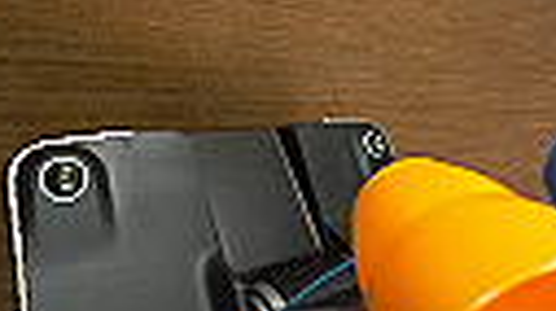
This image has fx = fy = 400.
what depth is pixel 80,151 at
Use cm. Tell me briefly. 52.1 cm.
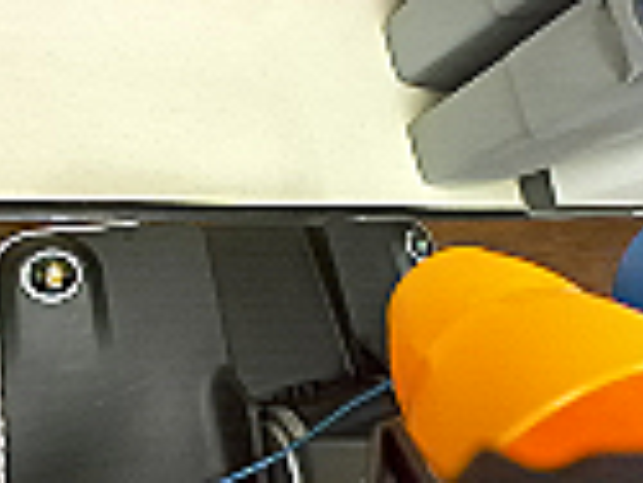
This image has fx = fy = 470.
what depth is pixel 79,341 at
Use cm. Tell me briefly. 48.5 cm.
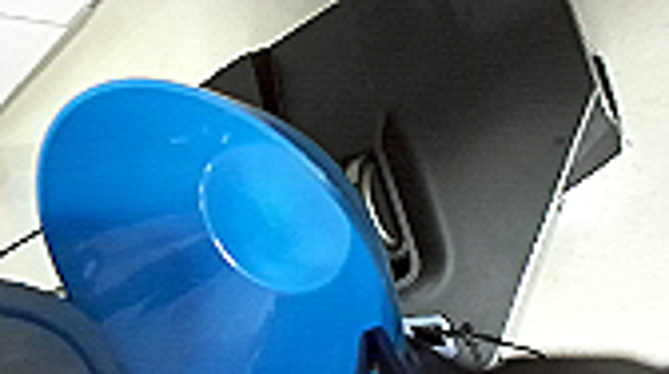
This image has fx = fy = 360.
what depth is pixel 213,340 at
Use cm. Tell me briefly. 19.8 cm.
